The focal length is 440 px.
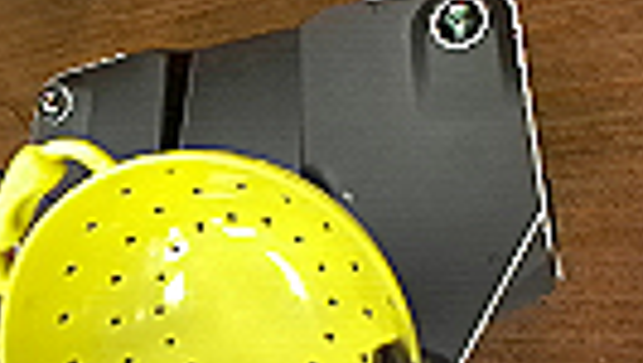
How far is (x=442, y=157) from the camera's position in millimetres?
418

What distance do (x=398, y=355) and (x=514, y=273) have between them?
30.2 centimetres

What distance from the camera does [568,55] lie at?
2.005 feet

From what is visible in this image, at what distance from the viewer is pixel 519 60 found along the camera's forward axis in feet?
1.33

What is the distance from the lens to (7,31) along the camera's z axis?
3.716 ft

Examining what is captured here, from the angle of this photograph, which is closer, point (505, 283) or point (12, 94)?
point (505, 283)

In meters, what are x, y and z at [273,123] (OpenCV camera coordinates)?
(-0.058, -0.071, 0.530)

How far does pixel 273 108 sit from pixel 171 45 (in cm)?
49.0

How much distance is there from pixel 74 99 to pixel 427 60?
475mm

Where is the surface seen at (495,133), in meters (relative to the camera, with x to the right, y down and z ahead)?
(0.163, -0.046, 0.403)

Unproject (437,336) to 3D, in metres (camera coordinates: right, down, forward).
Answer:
(0.102, 0.135, 0.383)

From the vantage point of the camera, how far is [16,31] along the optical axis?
1118mm

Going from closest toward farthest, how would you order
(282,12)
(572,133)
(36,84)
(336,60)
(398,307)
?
1. (398,307)
2. (336,60)
3. (572,133)
4. (282,12)
5. (36,84)

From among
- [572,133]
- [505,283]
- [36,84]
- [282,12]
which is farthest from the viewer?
[36,84]

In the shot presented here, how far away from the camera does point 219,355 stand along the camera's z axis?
0.15m

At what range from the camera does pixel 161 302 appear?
0.15 m

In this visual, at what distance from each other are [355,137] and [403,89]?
0.07 meters

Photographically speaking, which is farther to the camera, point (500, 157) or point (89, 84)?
point (89, 84)

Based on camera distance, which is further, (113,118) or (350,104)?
(113,118)

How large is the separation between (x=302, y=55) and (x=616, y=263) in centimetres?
50.3

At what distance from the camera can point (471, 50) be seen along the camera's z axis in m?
0.42

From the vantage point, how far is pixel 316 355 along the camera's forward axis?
152mm

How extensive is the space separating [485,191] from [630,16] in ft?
1.36
